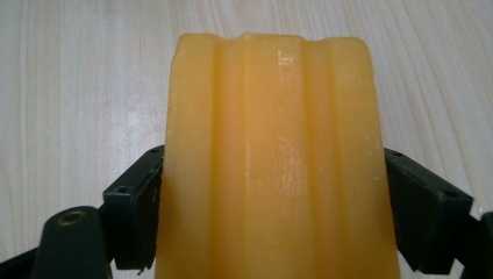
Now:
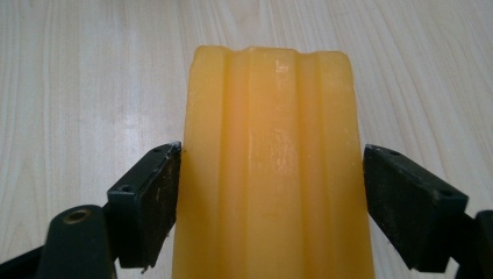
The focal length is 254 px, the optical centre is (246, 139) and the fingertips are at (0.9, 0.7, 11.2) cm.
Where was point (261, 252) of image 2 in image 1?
out of view
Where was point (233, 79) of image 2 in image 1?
[223, 74]
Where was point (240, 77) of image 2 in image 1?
[232, 72]
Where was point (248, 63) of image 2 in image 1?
[243, 54]
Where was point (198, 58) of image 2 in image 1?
[181, 49]
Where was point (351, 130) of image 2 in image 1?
[373, 136]
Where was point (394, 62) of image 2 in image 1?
[413, 52]
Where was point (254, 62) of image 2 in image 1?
[250, 52]
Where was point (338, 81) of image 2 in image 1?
[356, 75]
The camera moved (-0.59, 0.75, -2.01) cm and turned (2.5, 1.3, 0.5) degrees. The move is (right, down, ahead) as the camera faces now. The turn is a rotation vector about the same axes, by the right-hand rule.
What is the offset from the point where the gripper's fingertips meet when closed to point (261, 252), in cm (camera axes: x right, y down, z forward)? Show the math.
Match in image 1: out of view, so can't triangulate
Depth ≈ 10.2 cm
Right of the camera = (x − centre x) × depth / focal length = (261 − 246) × 10.2 / 254 = 0.6 cm
Down from the camera = (y − centre y) × depth / focal length = (252 − 139) × 10.2 / 254 = 4.5 cm
Offset = (right, down, depth) − fingertips = (0.6, 4.5, 10.2) − (0.9, 0.7, 11.2) = (-0.3, 3.8, -1.0) cm
Is that point where the fingertips would close? no
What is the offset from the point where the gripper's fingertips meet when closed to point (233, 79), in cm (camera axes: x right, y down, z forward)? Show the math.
Match in image 1: (223, 74)
Lens distortion: small
Corrected for the turn = (223, 74) rotated by (-2.5, -1.3, -0.5) degrees = (217, 86)
Shift in x = 217 − 233 = -16 px
Pixels from centre = 217 − 246 = -29 px
Depth = (focal length × move right − pixels from centre × move ahead) / shift = (254 × (-0.59) − (-29) × (-2.01)) / (-16) = (-149.86 − 58.29) / (-16) = -208.15 / (-16) = 13.0 cm
Right of the camera = (x − centre x) × depth / focal length = (233 − 246) × 13.0 / 254 = -0.7 cm
Down from the camera = (y − centre y) × depth / focal length = (79 − 139) × 13.0 / 254 = -3.1 cm
Offset = (right, down, depth) − fingertips = (-0.7, -3.1, 13.0) − (0.9, 0.7, 11.2) = (-1.6, -3.8, 1.8) cm
Is that point where the fingertips would close? no
